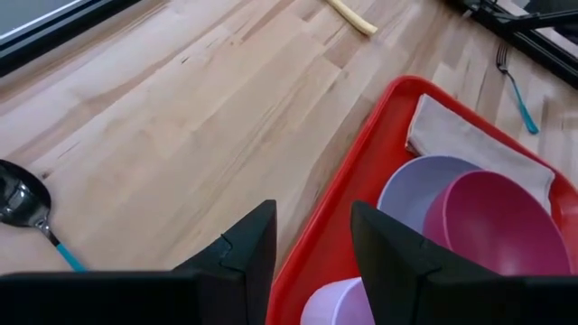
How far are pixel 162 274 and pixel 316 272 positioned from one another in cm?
29.3

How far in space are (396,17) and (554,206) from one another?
415 mm

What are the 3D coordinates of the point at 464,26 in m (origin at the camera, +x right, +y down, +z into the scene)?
(0.367, -0.292, 0.610)

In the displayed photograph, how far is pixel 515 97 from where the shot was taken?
0.553 metres

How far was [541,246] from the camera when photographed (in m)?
0.315

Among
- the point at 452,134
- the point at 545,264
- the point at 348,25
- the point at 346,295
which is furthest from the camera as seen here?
the point at 348,25

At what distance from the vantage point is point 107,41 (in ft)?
1.158

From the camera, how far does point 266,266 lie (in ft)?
0.278

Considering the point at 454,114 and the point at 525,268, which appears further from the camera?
the point at 454,114

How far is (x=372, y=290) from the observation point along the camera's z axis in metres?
0.086

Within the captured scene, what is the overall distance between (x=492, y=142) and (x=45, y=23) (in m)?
0.619

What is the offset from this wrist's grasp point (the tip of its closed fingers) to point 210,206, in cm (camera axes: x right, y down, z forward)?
(-9.4, 2.4, 19.7)

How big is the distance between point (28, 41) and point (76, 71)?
0.049 meters

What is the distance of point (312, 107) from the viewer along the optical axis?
0.401 metres

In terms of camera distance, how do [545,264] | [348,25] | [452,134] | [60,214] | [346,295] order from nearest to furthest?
1. [346,295]
2. [60,214]
3. [545,264]
4. [452,134]
5. [348,25]

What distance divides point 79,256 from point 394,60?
0.504 meters

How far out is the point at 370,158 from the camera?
39.1cm

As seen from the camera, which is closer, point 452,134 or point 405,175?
point 405,175

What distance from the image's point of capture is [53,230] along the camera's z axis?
258 millimetres

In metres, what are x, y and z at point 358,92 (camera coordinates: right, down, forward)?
(0.101, -0.109, 0.439)

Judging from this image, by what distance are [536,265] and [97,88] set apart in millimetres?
521

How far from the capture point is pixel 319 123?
39.2 cm

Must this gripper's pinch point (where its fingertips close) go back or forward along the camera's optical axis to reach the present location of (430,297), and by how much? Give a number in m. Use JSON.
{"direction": "back", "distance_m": 0.052}

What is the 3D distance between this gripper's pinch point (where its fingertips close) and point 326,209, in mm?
223

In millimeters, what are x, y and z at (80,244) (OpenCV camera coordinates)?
(-188, 71, 260)

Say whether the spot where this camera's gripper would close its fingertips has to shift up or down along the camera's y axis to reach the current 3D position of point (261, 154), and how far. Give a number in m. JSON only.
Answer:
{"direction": "up", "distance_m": 0.031}

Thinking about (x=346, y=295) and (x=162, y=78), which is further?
(x=162, y=78)
